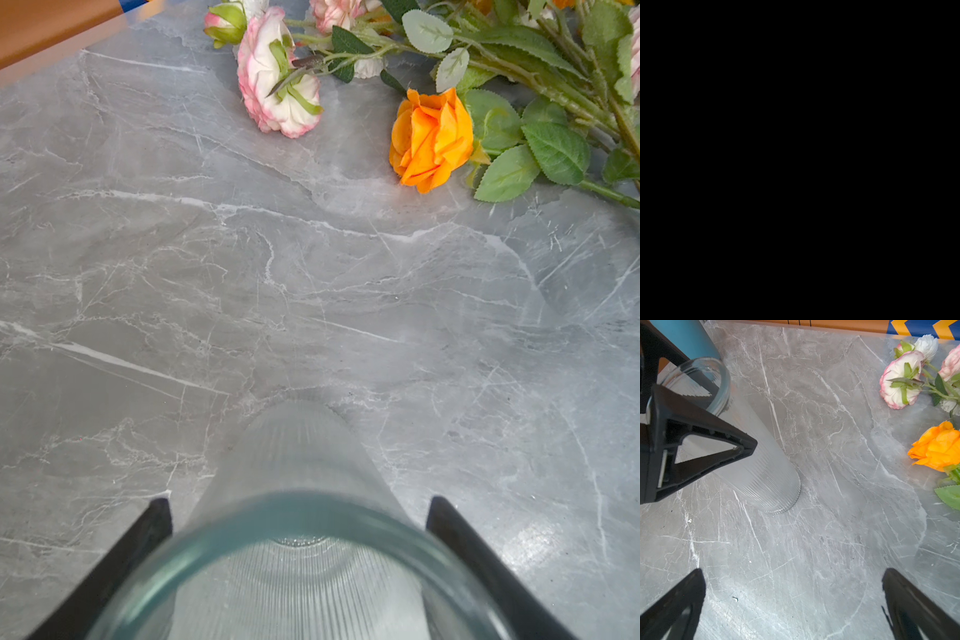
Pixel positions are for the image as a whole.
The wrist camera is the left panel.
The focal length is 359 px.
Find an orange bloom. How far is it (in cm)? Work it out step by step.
Location: (432, 139)
Endpoints: (391, 141), (473, 140)
Size in pixels = √((473 - 391)² + (141 - 140)²) = 82 px
True size ≈ 5.9 cm
Depth = focal length · true size / size in pixels = 359 · 5.9 / 82 = 25.8 cm
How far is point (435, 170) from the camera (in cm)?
26.3
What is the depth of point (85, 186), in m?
0.292
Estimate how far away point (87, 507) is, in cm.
23.8
